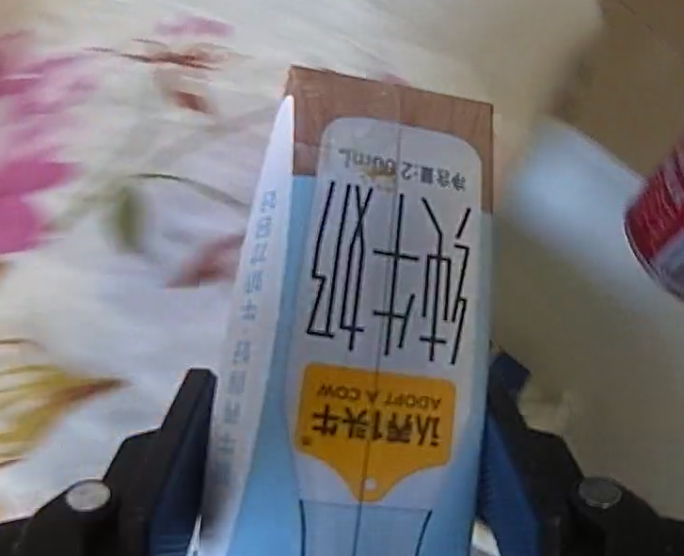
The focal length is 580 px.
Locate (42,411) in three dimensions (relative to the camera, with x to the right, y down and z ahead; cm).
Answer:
(-8.5, 3.9, 14.7)

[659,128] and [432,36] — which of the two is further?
[659,128]

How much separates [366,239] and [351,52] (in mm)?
148

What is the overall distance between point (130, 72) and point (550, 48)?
196 millimetres

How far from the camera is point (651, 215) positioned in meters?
0.180

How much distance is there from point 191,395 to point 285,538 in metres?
0.031

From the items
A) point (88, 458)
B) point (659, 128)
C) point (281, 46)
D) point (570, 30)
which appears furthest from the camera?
point (659, 128)

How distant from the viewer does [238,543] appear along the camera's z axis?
0.090 m

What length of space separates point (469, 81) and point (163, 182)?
13.5cm

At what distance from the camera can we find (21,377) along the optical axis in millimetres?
149

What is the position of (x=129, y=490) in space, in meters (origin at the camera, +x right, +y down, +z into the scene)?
(-0.032, 0.032, 0.079)

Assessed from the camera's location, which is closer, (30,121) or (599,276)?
(30,121)

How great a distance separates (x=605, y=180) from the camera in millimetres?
308

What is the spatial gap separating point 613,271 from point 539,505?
31.8cm

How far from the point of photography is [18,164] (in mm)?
176

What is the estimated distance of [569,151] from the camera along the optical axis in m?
0.308

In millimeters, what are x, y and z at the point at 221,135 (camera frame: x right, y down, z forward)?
(-43, -50, 197)

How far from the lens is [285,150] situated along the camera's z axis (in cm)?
11.1

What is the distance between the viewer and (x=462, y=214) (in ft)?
0.362

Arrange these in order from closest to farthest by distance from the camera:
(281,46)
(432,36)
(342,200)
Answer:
1. (342,200)
2. (281,46)
3. (432,36)

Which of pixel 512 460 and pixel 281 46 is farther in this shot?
pixel 281 46

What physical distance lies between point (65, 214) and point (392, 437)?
133 mm

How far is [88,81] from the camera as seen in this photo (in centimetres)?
19.6
